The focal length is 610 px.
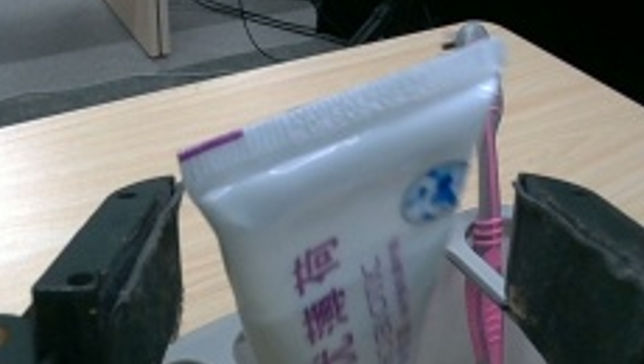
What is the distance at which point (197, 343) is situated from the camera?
0.471ft

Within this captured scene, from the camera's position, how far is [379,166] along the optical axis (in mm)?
92

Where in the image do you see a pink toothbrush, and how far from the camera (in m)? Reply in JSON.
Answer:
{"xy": [488, 306], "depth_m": 0.179}

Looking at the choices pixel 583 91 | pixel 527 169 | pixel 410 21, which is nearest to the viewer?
pixel 527 169

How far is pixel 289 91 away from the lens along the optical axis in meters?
0.458

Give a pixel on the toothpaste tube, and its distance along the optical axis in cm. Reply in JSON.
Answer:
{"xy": [343, 287], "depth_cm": 9.8}

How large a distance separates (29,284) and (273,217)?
0.249m

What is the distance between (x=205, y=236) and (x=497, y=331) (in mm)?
188

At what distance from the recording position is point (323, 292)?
97mm

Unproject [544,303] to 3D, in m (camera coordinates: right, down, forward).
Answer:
(0.033, 0.018, 0.092)

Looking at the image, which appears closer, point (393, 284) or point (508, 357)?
point (393, 284)

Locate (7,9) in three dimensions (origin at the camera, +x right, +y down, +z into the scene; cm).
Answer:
(-99.6, -54.4, 186.7)

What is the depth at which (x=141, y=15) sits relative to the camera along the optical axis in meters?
1.695

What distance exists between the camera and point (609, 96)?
19.79 inches

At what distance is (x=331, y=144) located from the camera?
0.290ft

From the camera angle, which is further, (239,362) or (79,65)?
(79,65)

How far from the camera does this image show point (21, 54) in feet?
5.505

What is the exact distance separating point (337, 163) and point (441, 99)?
0.020 meters
